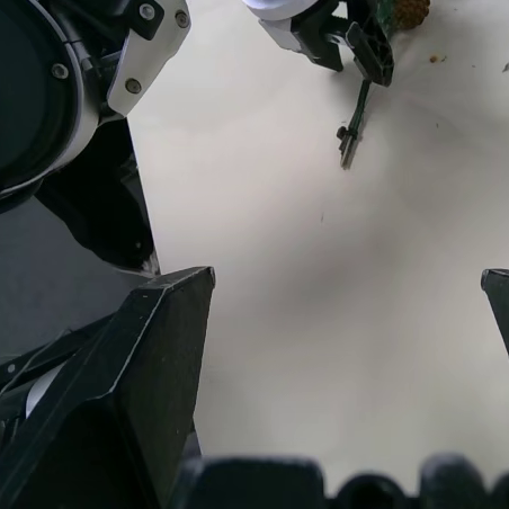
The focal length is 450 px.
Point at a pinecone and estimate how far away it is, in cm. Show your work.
Pixel: (412, 2)
Edge pixels: (394, 3), (429, 3)
Size in pixels = 429 - 394 = 35 px
True size ≈ 2.6 cm
Depth = focal length * true size / size in pixels = 450 * 2.6 / 35 = 33.4 cm
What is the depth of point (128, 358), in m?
0.061
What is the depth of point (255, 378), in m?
0.237
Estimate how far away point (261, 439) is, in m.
0.223
